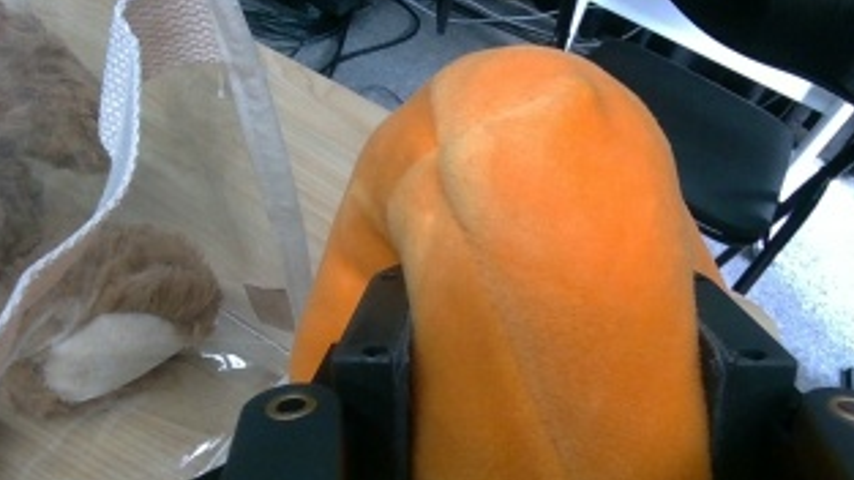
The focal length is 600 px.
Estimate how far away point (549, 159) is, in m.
0.08
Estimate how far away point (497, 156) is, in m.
0.08
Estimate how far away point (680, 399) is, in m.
0.08
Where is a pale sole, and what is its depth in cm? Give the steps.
Location: (124, 331)
Opposite edges: (50, 387), (163, 320)
Apparent span = sqrt((163 - 50)^2 + (387 - 320)^2) = 131 px
True span: about 4.5 cm
Distance from the camera = focal length * true span / apparent span = 600 * 4.5 / 131 = 20.6 cm
